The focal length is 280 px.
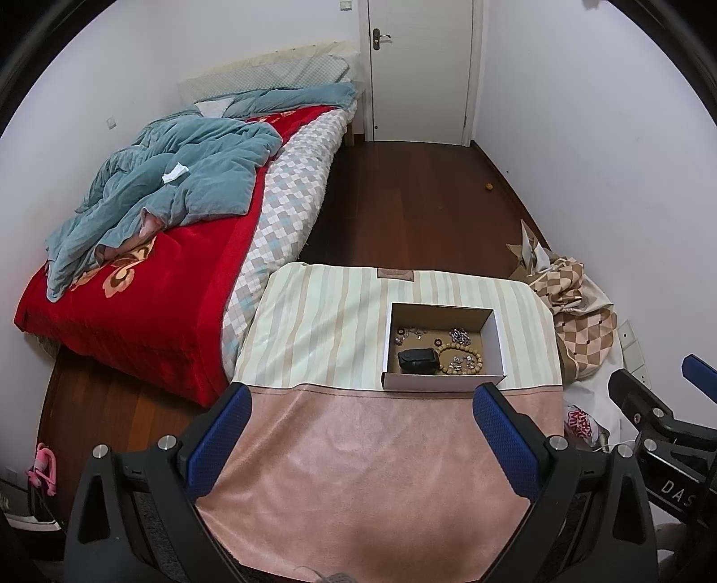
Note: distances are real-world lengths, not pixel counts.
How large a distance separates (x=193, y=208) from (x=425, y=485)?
817mm

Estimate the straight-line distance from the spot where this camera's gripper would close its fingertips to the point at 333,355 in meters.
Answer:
0.330

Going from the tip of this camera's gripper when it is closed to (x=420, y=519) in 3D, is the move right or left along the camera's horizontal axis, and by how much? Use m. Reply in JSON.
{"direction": "right", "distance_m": 0.085}

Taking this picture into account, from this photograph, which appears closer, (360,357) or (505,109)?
(360,357)

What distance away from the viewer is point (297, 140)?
0.990m

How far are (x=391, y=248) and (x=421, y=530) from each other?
113.7cm

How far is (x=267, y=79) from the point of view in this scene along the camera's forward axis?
150.1cm

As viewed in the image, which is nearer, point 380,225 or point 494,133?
point 380,225

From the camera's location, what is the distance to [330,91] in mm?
1379

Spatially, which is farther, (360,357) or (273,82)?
(273,82)

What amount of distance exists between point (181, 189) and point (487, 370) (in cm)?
87.2

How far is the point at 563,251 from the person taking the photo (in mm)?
1016

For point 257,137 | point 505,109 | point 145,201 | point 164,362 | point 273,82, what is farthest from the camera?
point 273,82

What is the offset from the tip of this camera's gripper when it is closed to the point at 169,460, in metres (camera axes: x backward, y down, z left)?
(0.073, 0.012, 0.057)

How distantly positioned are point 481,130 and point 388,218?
4.423 ft

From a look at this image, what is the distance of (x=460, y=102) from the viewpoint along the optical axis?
67.19 inches

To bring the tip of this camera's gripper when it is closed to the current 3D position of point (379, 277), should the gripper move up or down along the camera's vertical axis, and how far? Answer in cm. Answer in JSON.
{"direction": "up", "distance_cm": 8.9}

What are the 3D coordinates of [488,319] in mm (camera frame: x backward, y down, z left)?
(-433, 25, -218)

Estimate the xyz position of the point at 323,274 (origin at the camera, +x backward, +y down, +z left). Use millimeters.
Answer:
(-567, -62, 76)

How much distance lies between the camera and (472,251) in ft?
4.070

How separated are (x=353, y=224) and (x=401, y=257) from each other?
33.8cm

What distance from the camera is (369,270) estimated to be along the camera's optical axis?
57.2cm

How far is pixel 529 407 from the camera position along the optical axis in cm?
37.9

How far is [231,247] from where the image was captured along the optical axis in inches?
21.96

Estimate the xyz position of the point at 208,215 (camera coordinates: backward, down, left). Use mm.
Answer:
(-627, -238, 406)

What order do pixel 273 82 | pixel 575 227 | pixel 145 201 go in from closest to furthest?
pixel 145 201 → pixel 575 227 → pixel 273 82

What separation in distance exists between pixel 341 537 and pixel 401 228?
1.299m
